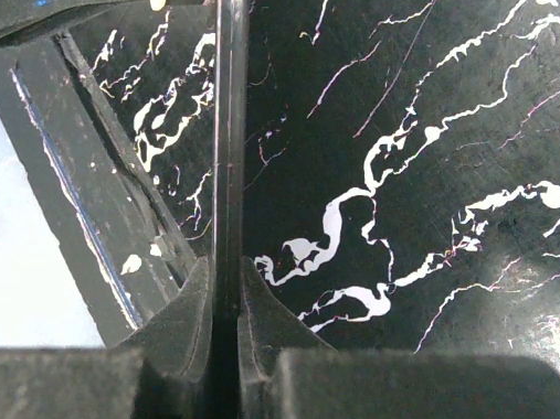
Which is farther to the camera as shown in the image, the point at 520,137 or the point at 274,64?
the point at 274,64

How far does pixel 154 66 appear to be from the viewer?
328mm

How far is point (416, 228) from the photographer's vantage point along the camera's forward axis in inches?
9.47

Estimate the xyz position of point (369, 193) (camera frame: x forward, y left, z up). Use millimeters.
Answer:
(252, -45, 8)

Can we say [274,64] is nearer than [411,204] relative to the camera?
No

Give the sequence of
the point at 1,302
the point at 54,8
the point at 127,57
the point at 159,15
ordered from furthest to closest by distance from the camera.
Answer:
the point at 1,302, the point at 127,57, the point at 159,15, the point at 54,8

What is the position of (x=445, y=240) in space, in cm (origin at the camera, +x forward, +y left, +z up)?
(23.4, -7.7, -1.5)

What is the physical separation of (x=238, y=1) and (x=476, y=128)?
0.169 meters

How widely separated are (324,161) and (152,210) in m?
0.152

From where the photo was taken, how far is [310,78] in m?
0.261

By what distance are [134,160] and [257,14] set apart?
0.491 feet

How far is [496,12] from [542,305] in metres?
0.126

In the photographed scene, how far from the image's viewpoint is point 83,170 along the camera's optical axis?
39.8cm

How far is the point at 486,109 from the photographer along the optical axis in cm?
21.5

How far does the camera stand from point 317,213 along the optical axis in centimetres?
27.1

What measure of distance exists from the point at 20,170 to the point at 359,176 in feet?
1.204

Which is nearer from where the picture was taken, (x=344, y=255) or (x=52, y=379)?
(x=52, y=379)

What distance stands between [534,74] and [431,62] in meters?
0.042

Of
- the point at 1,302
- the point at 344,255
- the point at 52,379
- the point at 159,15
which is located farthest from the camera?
the point at 1,302

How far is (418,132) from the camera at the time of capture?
0.766ft

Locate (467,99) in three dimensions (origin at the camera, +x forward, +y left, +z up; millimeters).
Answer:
(219, -82, 49)

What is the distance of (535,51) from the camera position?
20.2 cm

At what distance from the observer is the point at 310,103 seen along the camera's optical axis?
10.35 inches
